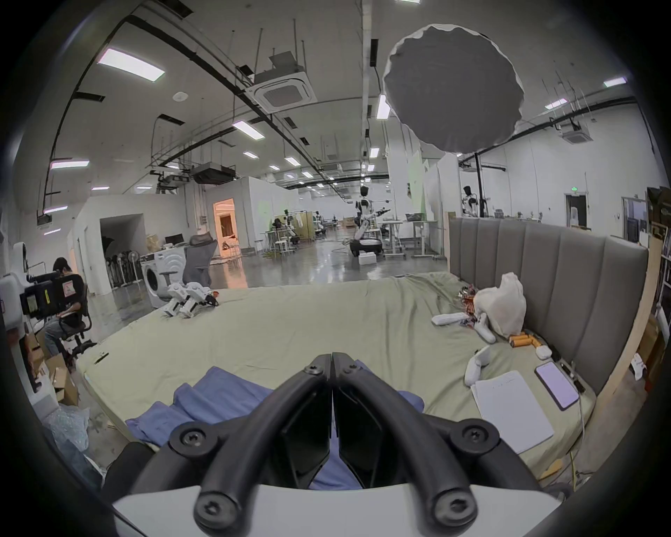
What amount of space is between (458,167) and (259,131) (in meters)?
4.617

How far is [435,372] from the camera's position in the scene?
429mm

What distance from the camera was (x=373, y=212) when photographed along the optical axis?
4158 mm

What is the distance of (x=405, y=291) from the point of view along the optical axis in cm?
97.1

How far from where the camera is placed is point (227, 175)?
6.264m

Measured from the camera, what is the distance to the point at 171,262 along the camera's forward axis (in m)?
2.220

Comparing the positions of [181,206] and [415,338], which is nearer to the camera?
[415,338]

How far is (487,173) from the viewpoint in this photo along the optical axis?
6.595m

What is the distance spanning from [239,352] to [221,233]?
26.018 feet

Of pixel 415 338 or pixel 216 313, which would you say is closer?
pixel 415 338

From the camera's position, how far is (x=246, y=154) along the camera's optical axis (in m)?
6.484

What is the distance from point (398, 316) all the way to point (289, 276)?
117.19 inches

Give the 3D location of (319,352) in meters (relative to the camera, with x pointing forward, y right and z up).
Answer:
(0.587, -0.050, -0.262)

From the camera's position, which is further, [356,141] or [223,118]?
[356,141]

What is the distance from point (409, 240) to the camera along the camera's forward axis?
17.044 feet

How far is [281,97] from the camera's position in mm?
2591

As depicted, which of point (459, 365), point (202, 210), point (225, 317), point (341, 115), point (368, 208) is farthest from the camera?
point (202, 210)

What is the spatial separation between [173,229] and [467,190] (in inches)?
380.48

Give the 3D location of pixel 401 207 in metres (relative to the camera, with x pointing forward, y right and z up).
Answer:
(5.548, 1.952, 1.832)

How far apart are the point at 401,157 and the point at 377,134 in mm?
1633

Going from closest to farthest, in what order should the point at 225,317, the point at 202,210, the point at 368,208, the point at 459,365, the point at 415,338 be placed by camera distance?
1. the point at 459,365
2. the point at 415,338
3. the point at 225,317
4. the point at 368,208
5. the point at 202,210

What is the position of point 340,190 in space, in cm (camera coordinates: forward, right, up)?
(745.8, 19.7, 311.6)

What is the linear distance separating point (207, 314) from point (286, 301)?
1.502ft
